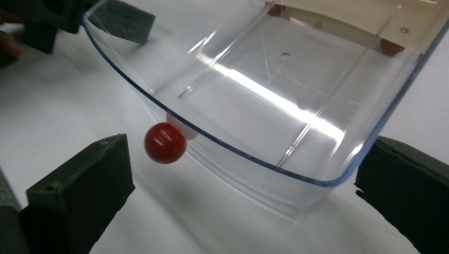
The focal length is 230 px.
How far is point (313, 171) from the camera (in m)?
0.118
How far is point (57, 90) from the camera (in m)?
0.171
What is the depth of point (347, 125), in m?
0.131
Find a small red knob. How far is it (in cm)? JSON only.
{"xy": [165, 143], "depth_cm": 9.7}
